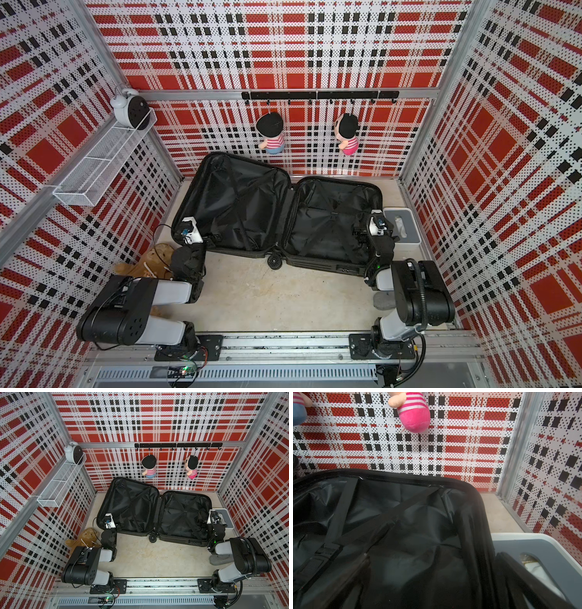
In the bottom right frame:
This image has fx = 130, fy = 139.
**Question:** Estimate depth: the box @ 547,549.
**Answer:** roughly 23.2 centimetres

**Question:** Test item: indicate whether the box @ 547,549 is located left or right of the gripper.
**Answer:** right

